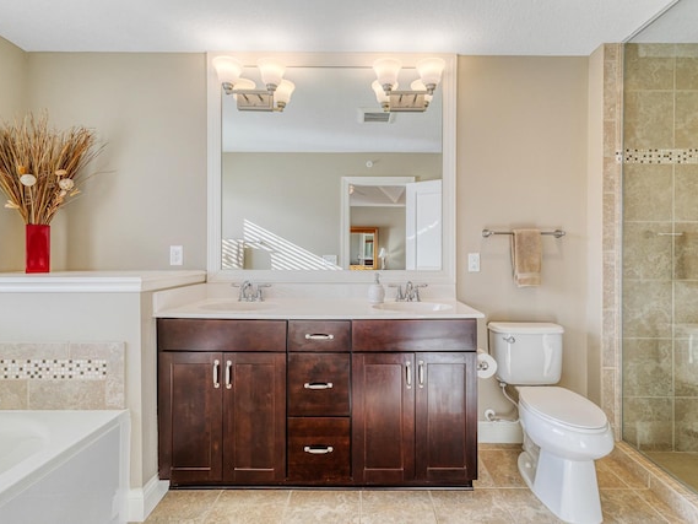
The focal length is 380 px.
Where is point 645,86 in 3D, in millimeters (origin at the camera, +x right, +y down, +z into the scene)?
(1619, -959, 2164)

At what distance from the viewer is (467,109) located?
2.35 metres

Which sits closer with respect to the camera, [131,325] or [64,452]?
[64,452]

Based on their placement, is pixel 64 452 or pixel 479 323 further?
pixel 479 323

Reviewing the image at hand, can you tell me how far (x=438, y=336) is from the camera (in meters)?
1.81

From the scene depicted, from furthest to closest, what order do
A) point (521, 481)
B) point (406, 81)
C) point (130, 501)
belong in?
point (406, 81)
point (521, 481)
point (130, 501)

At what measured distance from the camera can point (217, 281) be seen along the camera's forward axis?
231 cm

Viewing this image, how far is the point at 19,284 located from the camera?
160cm

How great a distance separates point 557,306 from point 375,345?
126 cm

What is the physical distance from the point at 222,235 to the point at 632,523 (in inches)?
95.4

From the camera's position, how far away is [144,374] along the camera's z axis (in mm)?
1666

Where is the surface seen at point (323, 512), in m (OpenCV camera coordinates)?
(-0.11, 1.10, 1.69)

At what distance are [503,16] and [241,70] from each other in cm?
144

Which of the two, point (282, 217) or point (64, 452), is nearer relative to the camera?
point (64, 452)

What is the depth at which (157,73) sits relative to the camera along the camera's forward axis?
228 centimetres

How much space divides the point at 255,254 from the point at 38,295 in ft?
3.49

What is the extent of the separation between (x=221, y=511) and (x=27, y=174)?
1.90m

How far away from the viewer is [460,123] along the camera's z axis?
234 centimetres

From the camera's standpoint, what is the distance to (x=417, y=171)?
2.31 meters

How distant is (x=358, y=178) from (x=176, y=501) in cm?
190

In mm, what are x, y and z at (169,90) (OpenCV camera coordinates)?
(-1085, -1039, 2287)

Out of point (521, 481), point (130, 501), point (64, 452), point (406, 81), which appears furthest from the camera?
point (406, 81)

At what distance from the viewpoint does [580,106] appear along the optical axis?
2.36 m
